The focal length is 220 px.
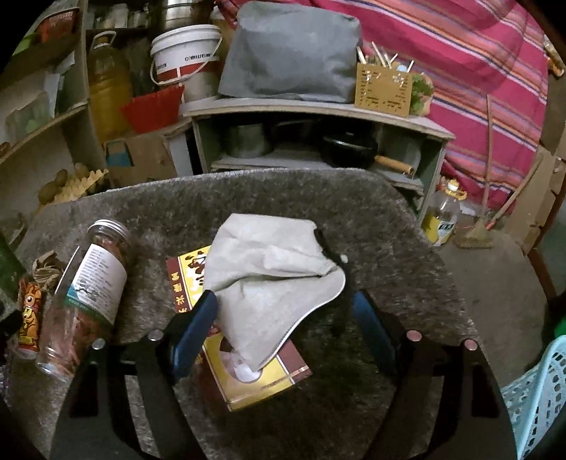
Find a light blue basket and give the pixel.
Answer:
(538, 393)

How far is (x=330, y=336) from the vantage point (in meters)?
0.125

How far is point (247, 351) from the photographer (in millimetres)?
102

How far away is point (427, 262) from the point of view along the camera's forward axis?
0.164m

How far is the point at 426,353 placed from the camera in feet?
0.184

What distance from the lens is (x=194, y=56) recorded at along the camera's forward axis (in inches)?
21.67

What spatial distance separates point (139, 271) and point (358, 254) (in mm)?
198

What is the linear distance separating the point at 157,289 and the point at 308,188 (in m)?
0.192

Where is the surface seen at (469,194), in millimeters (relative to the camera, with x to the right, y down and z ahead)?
(1022, -210, 861)

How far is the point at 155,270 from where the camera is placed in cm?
17.1

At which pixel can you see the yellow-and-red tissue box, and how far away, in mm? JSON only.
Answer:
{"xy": [255, 375], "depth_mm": 94}

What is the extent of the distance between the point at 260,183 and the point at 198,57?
712 mm

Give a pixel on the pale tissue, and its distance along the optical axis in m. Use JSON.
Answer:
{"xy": [276, 276], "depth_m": 0.124}

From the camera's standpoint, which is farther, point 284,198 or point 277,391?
point 284,198

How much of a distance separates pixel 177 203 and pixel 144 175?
0.453m

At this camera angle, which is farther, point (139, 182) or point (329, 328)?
point (139, 182)

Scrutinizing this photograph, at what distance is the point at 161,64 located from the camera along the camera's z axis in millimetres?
546

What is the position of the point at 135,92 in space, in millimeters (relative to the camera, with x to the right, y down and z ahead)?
(-621, -585, 608)

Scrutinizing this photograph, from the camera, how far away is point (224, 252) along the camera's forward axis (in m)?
0.132

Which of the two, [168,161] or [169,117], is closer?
[168,161]
